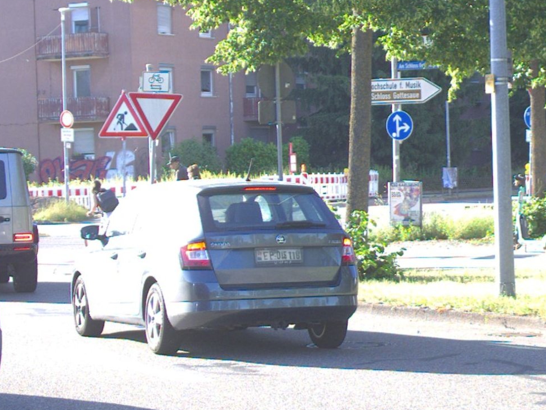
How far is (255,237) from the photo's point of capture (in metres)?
15.2

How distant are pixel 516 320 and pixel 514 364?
3.96 meters

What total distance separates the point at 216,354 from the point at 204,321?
0.41m

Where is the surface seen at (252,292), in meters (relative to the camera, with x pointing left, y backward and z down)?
(0.16, -15.14, 0.68)

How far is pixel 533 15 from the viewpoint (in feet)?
75.4

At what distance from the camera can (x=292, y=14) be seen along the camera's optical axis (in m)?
27.5

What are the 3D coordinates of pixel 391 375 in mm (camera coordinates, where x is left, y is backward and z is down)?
(-845, -13742, 1203)

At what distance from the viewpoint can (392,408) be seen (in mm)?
11916

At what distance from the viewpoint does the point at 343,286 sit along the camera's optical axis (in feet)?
50.5

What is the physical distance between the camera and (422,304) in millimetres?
19692

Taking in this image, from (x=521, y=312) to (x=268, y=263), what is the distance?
3837 mm

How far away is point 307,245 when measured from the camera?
15306 millimetres

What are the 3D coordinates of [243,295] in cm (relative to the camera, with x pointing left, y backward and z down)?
(23, -1513, 70)

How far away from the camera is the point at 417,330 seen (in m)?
17.7

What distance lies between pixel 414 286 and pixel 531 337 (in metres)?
4.89

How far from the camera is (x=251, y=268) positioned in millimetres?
15188

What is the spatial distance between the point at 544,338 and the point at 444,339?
34.0 inches

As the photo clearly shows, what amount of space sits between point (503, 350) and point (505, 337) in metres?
1.22
